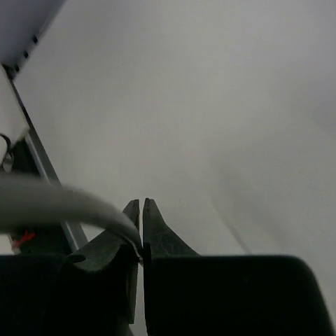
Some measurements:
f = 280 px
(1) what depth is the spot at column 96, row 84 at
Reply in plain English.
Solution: Its depth is about 30.9 centimetres.
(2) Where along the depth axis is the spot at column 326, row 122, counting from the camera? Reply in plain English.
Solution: Estimated at 18.5 centimetres.
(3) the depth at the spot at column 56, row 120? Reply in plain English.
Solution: 33.9 centimetres, roughly.
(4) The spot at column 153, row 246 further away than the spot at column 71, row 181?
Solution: no
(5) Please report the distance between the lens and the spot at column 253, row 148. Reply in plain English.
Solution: Estimated at 20.7 centimetres.
